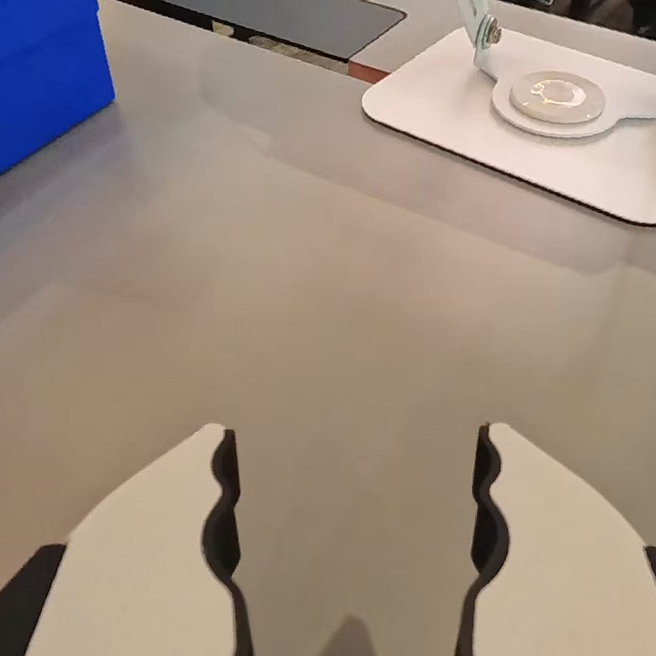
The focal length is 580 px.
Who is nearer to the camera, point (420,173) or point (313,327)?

Point (313,327).

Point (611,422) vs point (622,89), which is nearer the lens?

Point (611,422).

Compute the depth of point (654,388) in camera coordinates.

10.3 inches.

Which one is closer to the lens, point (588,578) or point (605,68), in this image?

Point (588,578).

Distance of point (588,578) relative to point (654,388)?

8.5 inches.

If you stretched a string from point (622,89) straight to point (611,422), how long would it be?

11.4 inches.

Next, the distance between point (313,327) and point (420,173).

5.7 inches.

